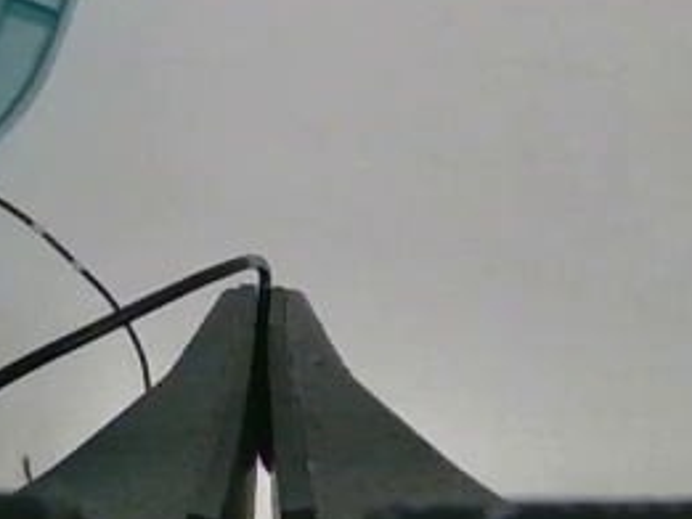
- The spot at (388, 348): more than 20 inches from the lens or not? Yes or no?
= no
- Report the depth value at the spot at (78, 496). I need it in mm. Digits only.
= 77
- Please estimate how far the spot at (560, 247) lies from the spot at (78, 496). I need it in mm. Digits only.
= 367
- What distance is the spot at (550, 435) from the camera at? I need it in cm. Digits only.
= 41.3
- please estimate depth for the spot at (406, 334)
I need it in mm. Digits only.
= 402
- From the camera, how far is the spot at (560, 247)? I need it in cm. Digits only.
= 42.7
